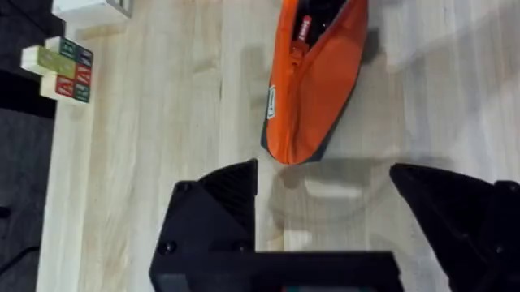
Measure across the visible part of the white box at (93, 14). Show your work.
Real size ≈ 12.0 cm
Endpoints: (54, 14), (130, 14)
Size in pixels = 130 − 54 = 76 px
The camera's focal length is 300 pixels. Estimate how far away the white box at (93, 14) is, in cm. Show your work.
Distance = focal length × real size ÷ size in pixels = 300 × 12.0 ÷ 76 = 47.4 cm
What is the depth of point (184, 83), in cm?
43.0
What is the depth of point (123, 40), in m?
0.483
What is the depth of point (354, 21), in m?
0.280
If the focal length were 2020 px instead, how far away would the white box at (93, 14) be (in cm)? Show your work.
Distance = focal length × real size ÷ size in pixels = 2020 × 12.0 ÷ 76 = 318.9 cm
